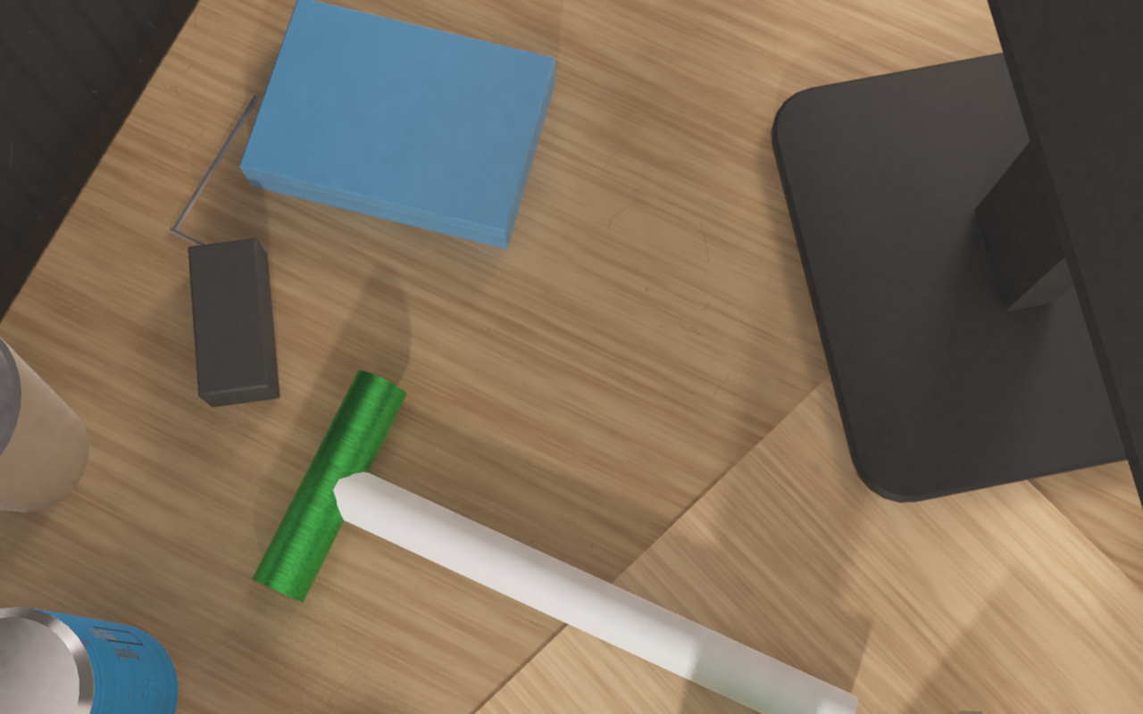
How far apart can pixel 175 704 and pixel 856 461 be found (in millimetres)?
341

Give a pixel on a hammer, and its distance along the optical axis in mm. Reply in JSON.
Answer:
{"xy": [508, 566], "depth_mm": 615}

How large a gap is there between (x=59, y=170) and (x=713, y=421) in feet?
1.218

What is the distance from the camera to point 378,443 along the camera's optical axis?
638 mm

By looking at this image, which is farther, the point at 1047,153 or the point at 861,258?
the point at 861,258

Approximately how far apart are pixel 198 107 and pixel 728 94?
0.279m

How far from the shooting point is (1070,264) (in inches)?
21.77

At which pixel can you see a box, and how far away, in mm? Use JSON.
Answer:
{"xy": [400, 122], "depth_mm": 670}

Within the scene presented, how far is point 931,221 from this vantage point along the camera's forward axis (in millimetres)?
673

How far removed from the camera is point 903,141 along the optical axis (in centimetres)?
68.4

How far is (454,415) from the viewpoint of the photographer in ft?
2.169

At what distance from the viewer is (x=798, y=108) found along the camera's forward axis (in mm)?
689

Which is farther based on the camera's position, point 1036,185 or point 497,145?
point 497,145

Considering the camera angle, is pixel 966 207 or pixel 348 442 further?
pixel 966 207

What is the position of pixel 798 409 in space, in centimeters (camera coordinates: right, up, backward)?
(11.2, -2.6, -65.9)

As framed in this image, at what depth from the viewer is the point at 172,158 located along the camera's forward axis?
0.696 metres

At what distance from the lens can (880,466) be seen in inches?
25.28

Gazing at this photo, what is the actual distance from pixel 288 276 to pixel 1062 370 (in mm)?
388

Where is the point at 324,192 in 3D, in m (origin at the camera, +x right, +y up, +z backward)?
(-0.124, 0.083, -0.670)
